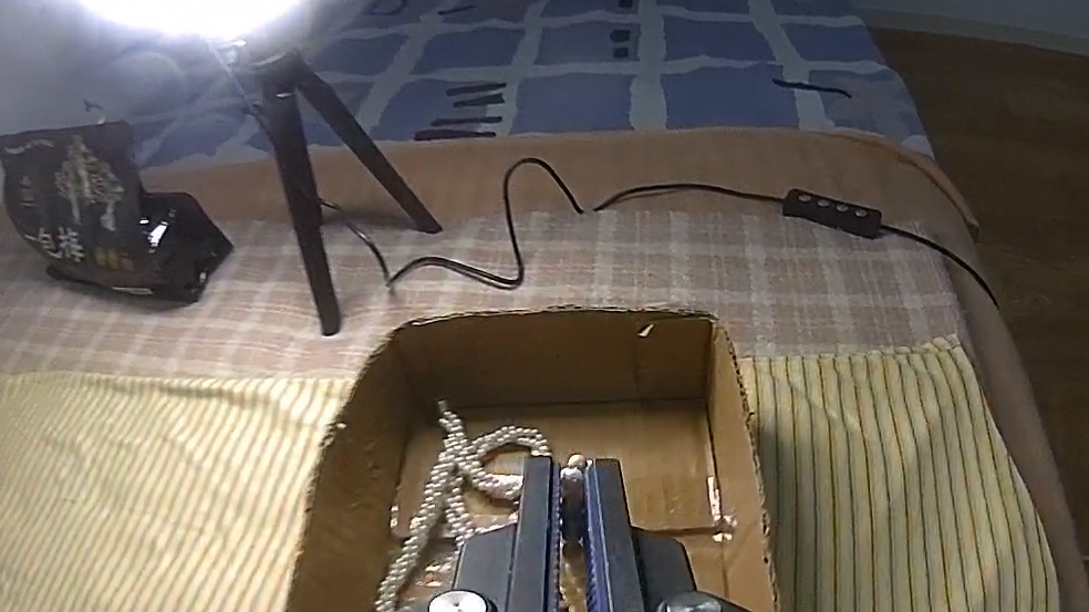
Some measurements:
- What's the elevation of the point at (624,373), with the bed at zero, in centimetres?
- roughly 2.5 cm
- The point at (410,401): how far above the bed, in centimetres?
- roughly 2.2 cm
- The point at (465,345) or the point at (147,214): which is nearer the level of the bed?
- the point at (465,345)
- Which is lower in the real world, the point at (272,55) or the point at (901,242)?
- the point at (901,242)
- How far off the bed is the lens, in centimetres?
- roughly 28.2 cm
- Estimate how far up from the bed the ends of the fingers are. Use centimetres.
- roughly 16.9 cm
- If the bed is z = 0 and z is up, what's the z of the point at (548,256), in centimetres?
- roughly 0.0 cm
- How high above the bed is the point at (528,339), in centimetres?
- roughly 4.9 cm
